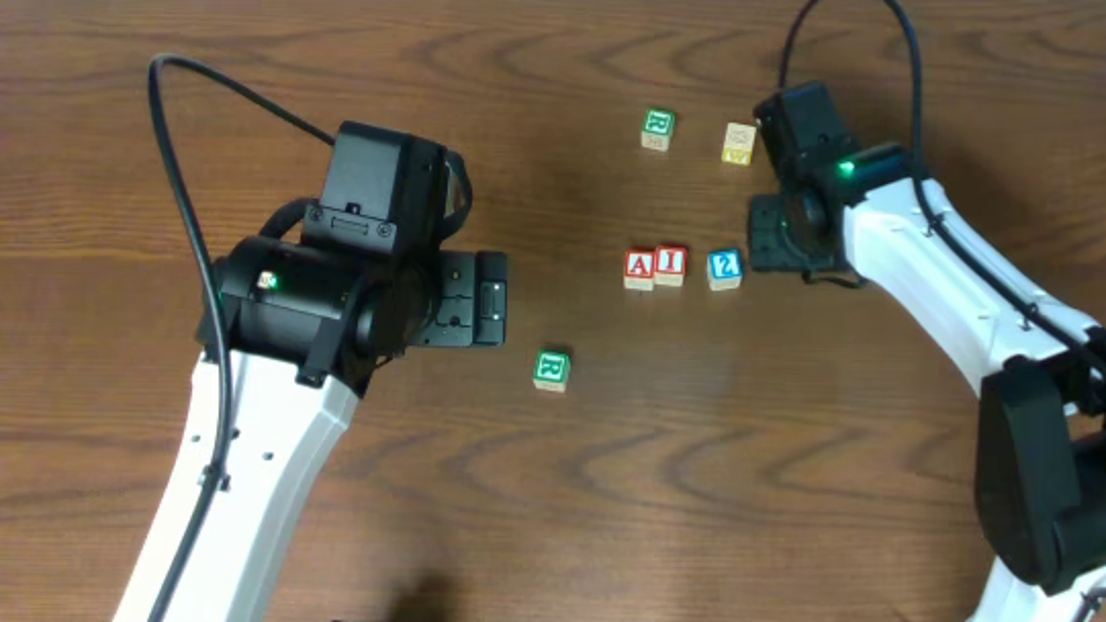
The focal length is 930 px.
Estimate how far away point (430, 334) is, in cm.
62.4
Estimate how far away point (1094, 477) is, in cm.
48.9
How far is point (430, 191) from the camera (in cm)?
52.6
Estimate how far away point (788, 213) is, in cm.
76.6
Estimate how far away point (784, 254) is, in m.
0.809
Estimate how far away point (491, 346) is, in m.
0.647
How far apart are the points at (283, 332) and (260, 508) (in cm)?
8.0
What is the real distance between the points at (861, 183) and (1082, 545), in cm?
26.3
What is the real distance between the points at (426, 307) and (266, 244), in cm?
13.3
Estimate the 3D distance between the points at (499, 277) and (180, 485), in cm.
27.8
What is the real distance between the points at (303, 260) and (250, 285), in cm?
2.6
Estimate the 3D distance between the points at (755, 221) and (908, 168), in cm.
20.4
